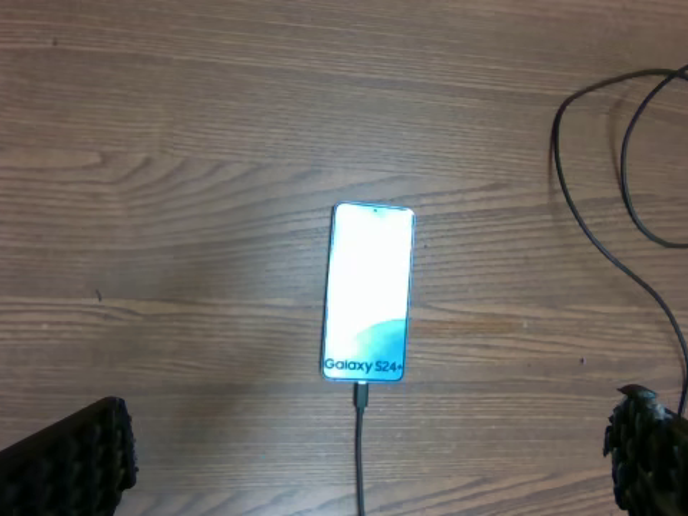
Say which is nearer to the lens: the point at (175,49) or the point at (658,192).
the point at (175,49)

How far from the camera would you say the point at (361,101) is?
0.437 metres

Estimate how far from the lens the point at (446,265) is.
0.439 metres

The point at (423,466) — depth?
0.423 metres

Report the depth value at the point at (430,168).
0.443 metres

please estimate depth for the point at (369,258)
0.419 metres

